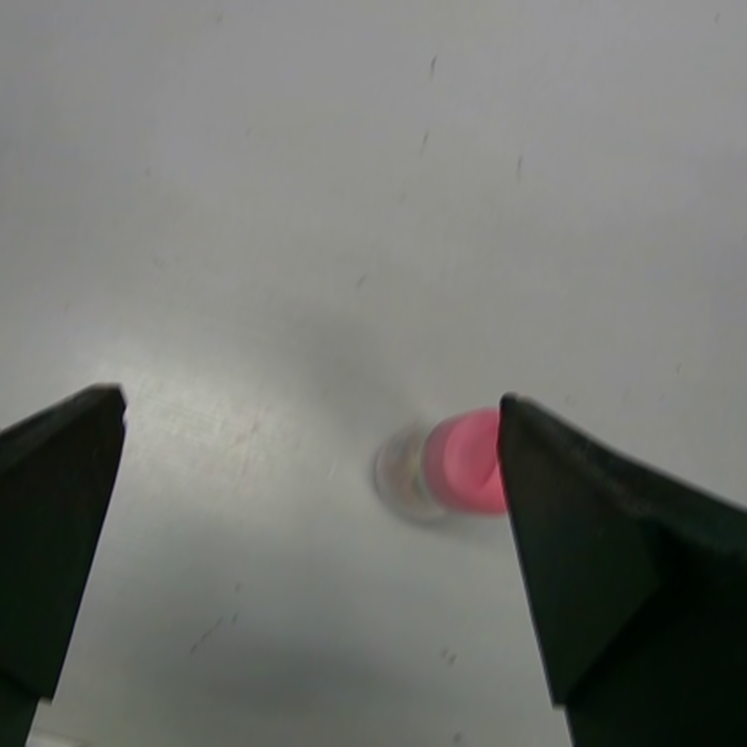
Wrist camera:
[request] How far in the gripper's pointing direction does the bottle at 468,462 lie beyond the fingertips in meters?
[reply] 0.047 meters
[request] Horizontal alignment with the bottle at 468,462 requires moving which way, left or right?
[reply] right
